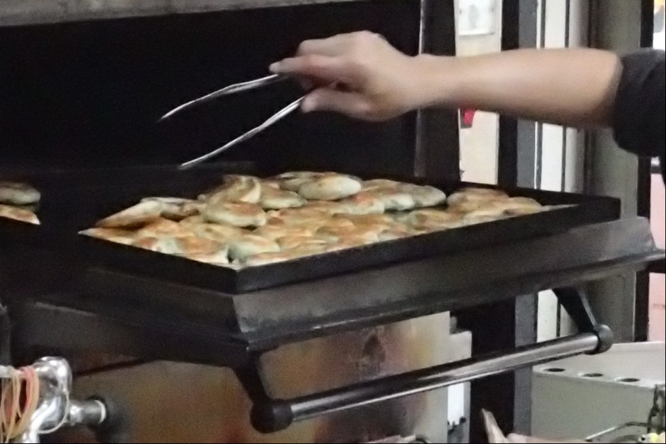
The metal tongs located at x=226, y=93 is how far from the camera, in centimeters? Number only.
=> 221.3
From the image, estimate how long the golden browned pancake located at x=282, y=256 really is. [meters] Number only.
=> 0.082
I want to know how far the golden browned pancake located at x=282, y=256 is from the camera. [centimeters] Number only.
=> 191.1
